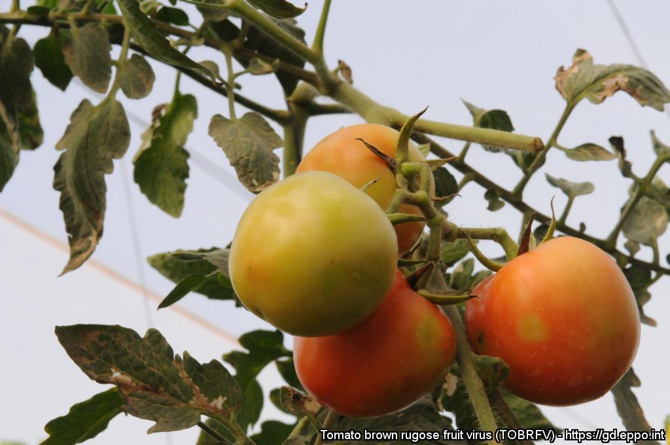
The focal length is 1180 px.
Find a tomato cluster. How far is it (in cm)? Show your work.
Position in the image: (396, 328)
Endpoints: (235, 238), (631, 358)
Size in the image = sqrt((631 - 235)**2 + (358 - 238)**2) = 414 px
Real size ~ 16.4 cm
Depth = focal length * real size / size in the image = 1180 * 16.4 / 414 = 46.7 cm
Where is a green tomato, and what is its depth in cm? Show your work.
Position in the image: (313, 254)
Endpoints: (231, 275), (394, 234)
Size in the image = sqrt((394 - 231)**2 + (275 - 234)**2) = 168 px
Real size ~ 6.1 cm
Depth = focal length * real size / size in the image = 1180 * 6.1 / 168 = 42.8 cm
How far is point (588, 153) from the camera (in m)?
0.640
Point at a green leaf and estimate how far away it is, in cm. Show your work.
Position in the image: (152, 375)
Endpoints: (55, 332), (235, 411)
Size in the image = sqrt((235 - 55)**2 + (411 - 332)**2) = 197 px
Real size ~ 8.2 cm
Depth = focal length * real size / size in the image = 1180 * 8.2 / 197 = 49.1 cm
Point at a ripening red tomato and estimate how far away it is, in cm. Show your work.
Position in the image: (557, 322)
Endpoints: (472, 293), (636, 348)
Size in the image = sqrt((636 - 472)**2 + (348 - 293)**2) = 173 px
Real size ~ 6.9 cm
Depth = focal length * real size / size in the image = 1180 * 6.9 / 173 = 47.1 cm
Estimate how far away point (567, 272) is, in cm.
47.0
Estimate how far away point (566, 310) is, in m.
0.468
